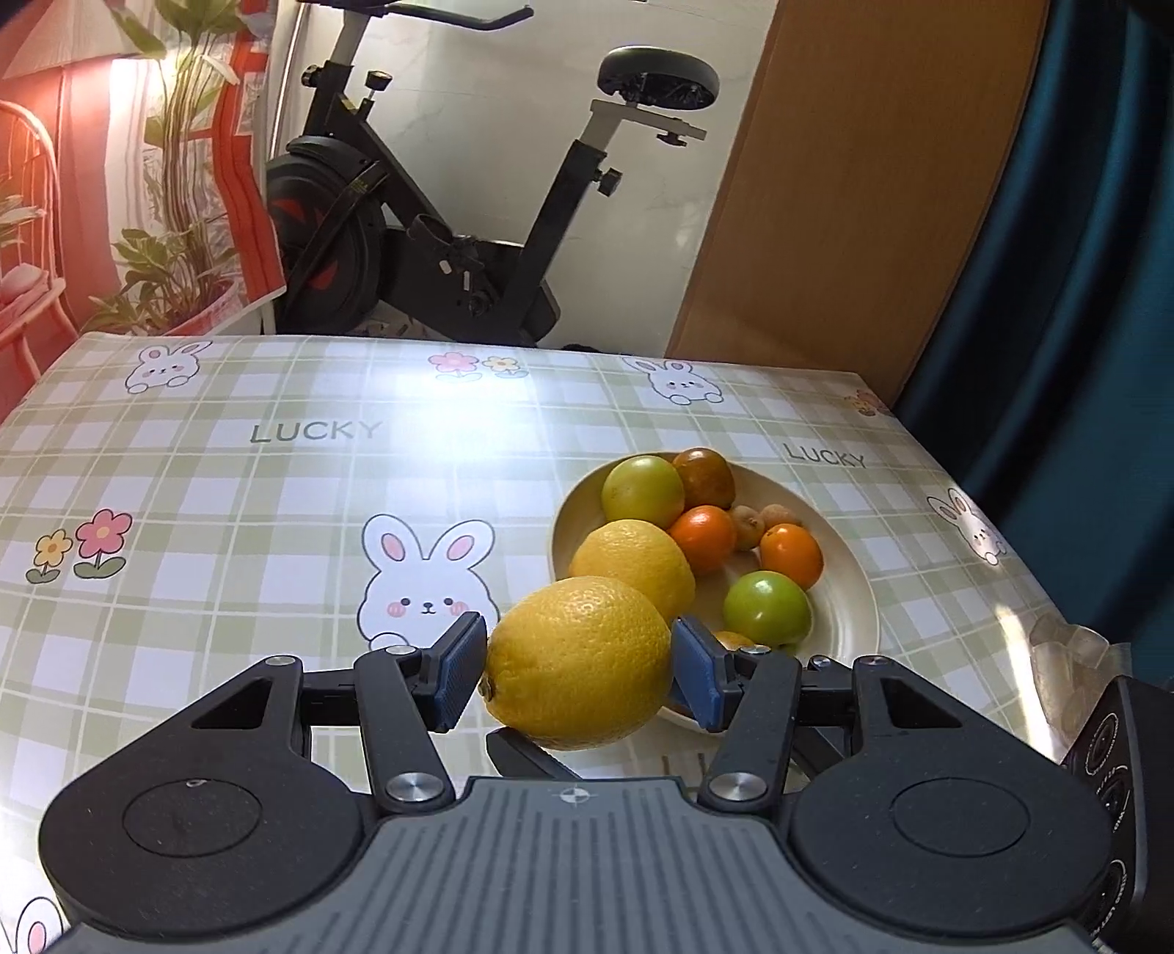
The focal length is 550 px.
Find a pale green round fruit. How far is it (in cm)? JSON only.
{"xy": [642, 488], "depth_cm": 29.1}
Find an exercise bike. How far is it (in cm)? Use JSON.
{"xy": [475, 289], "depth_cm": 101.9}
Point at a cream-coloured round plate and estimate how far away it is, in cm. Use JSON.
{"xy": [845, 624], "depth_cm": 28.2}
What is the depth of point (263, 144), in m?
0.823
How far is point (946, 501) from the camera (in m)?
0.432
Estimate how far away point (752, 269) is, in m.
0.583
